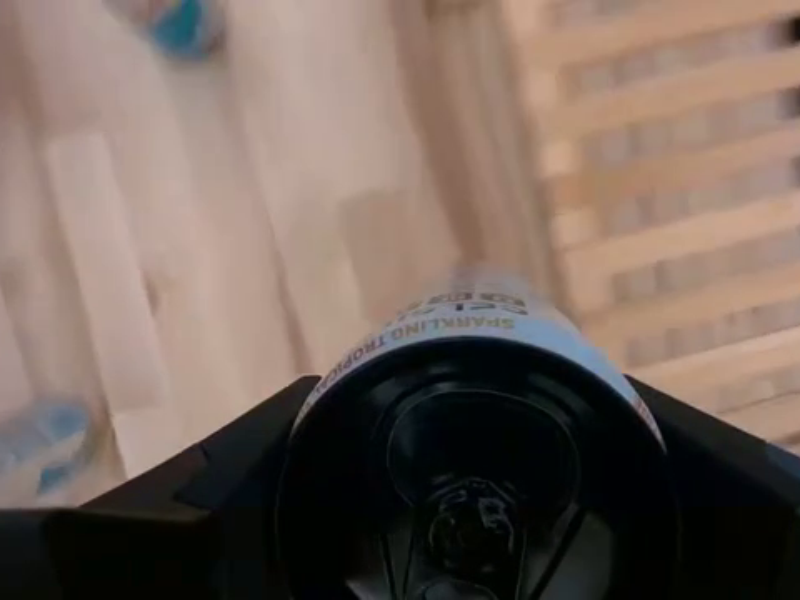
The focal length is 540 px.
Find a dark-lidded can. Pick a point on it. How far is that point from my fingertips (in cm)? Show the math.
Where the fingertips would meet: at (470, 396), depth ≈ 10.9 cm
Dark-lidded can: at (475, 485), depth ≈ 7.6 cm
Forward = object depth − fingertip depth = 7.6 − 10.9 = -3.3 cm
Right of the fingertips ≈ -0.2 cm
Down from the fingertips ≈ 0.7 cm
Straight-line distance = √(forward² + right² + down²) = √((-3.3)² + (-0.2)² + 0.7²) = 3.4 cm
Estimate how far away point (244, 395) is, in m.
0.370
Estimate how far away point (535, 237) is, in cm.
37.9
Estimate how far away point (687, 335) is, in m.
0.215
